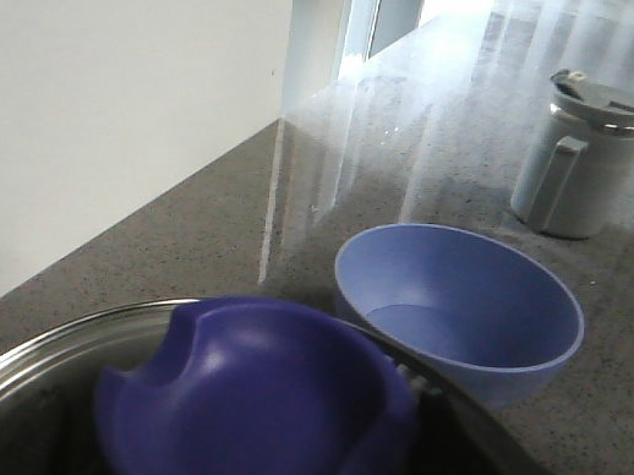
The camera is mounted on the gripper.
How far ahead, along the approach direction, is the light blue bowl at (481, 312) from the gripper fingers?
Options: 3.3 inches | 5.0 inches | 7.6 inches | 11.6 inches
11.6 inches

So is the light blue bowl at (481, 312) left of the fingers, or right of them?
Options: left | right
right

